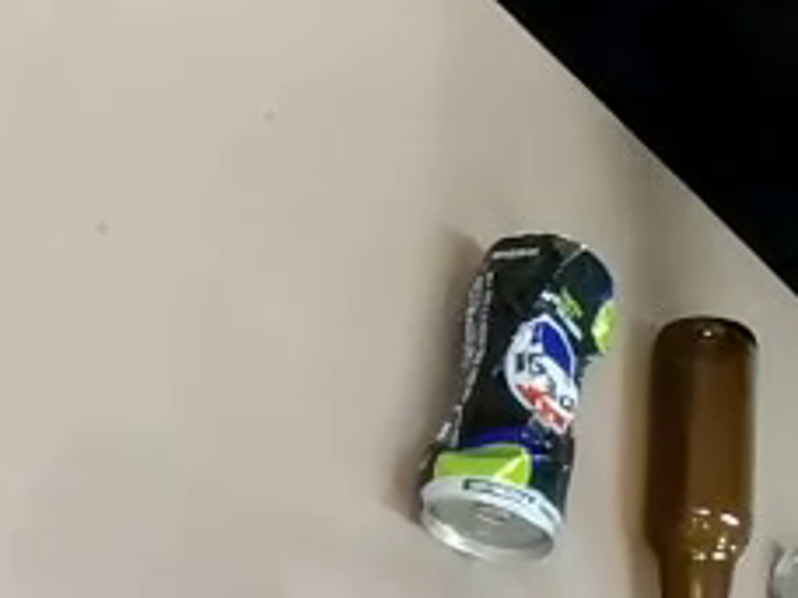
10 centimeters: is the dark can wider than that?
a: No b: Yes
a: No
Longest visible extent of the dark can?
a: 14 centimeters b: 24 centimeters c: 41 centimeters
a: 14 centimeters
